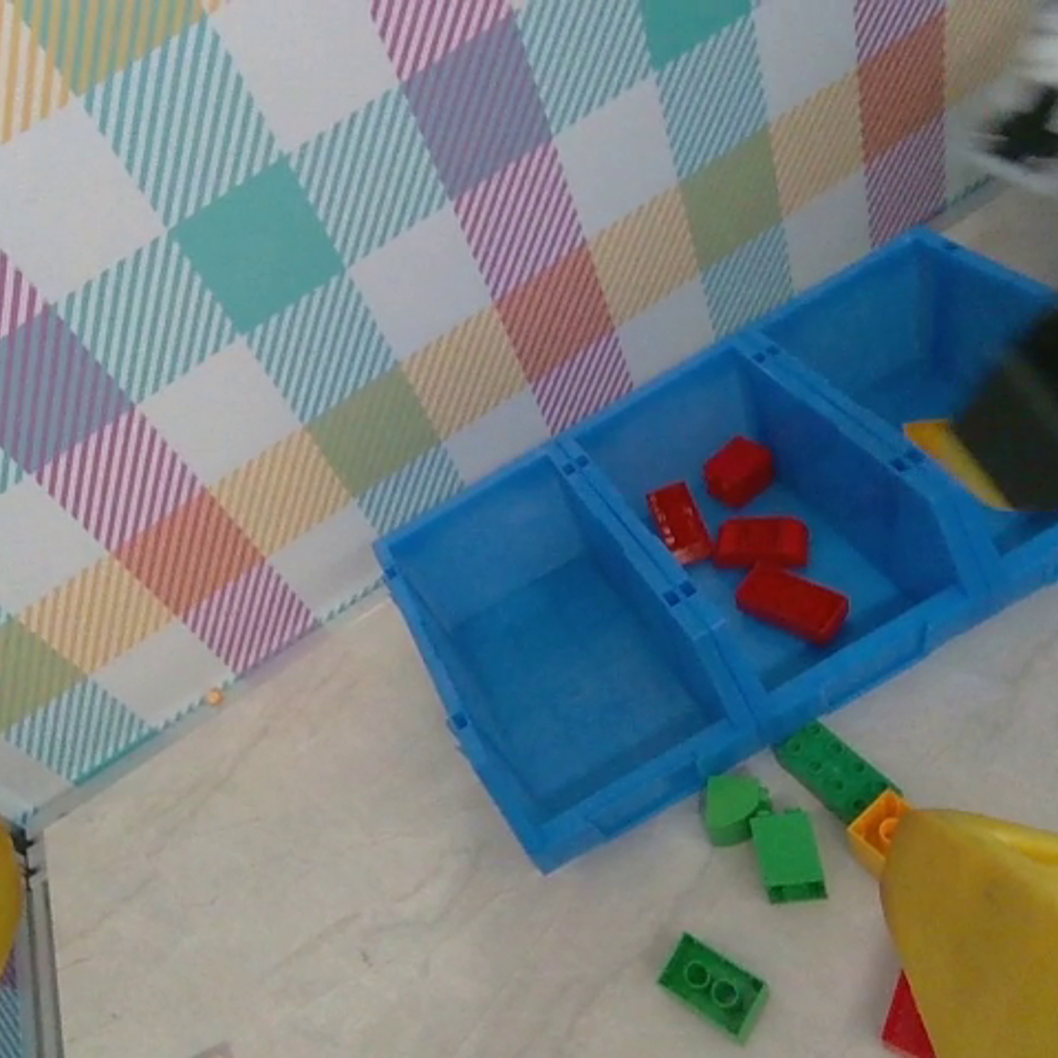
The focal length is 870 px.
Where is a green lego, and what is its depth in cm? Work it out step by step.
Location: (710, 981)
Endpoints: (699, 1012), (731, 962)
Size in the image = sqrt((731 - 699)^2 + (1012 - 962)^2) = 59 px
Actual size: about 3.1 cm
Depth = focal length * actual size / size in the image = 870 * 3.1 / 59 = 45.7 cm
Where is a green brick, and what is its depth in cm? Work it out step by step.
Location: (838, 776)
Endpoints: (813, 795), (854, 752)
Size in the image = sqrt((854 - 813)^2 + (795 - 752)^2) = 59 px
Actual size: about 3.5 cm
Depth = focal length * actual size / size in the image = 870 * 3.5 / 59 = 51.6 cm
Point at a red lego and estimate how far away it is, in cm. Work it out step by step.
Location: (779, 596)
Endpoints: (743, 582), (843, 625)
Size in the image = sqrt((843 - 743)^2 + (625 - 582)^2) = 109 px
Actual size: about 6.7 cm
Depth = focal length * actual size / size in the image = 870 * 6.7 / 109 = 53.5 cm
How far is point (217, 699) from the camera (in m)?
0.768
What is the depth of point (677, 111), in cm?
64.3
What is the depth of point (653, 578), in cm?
51.2
